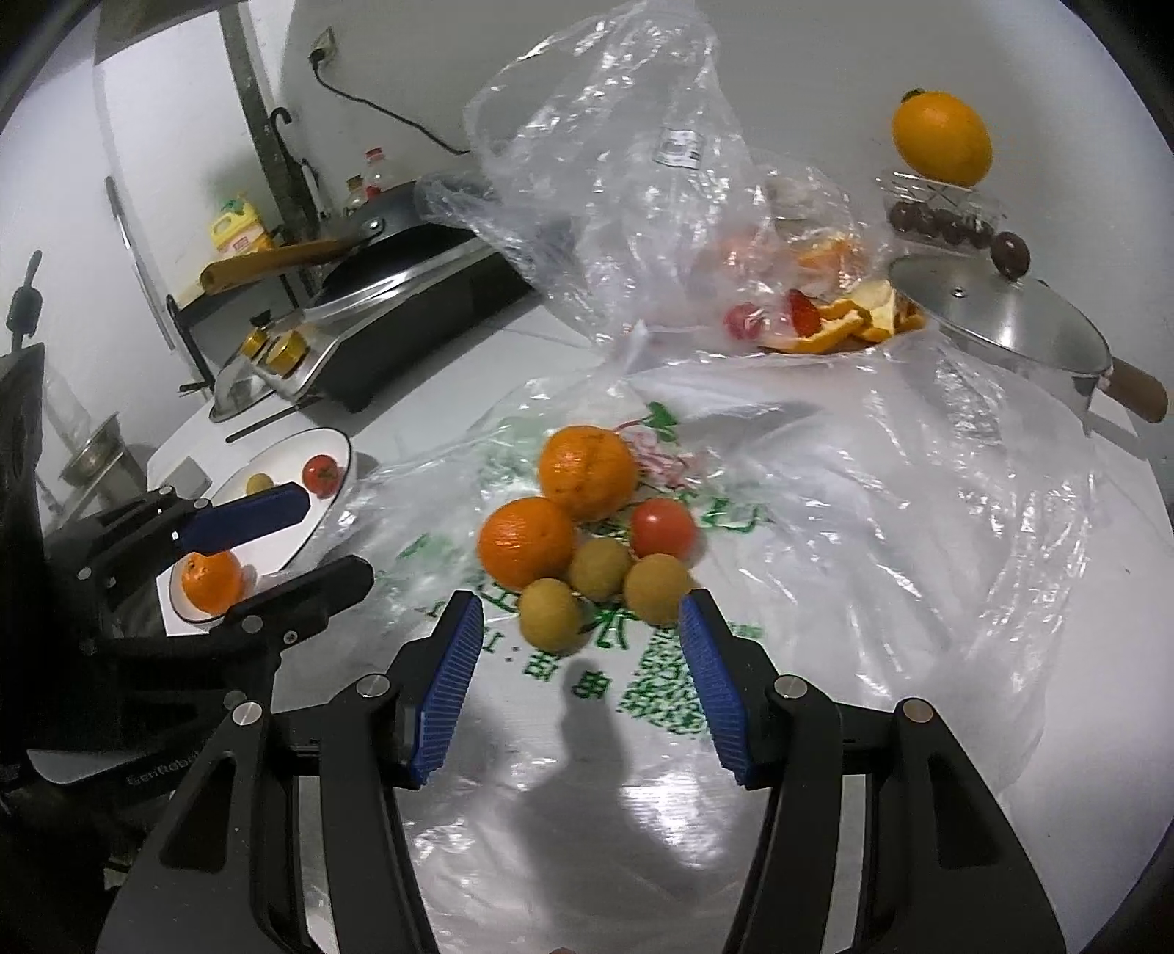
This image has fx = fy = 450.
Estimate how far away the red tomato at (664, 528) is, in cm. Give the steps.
Real size ≈ 2.8 cm
Edges: (630, 525), (698, 531)
Size in pixels = √((698 − 630)² + (531 − 525)²) = 68 px
Distance = focal length × real size / size in pixels = 450 × 2.8 / 68 = 18.5 cm
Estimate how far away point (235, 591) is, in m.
0.21
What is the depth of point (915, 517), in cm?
12.4
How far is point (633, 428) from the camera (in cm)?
22.0
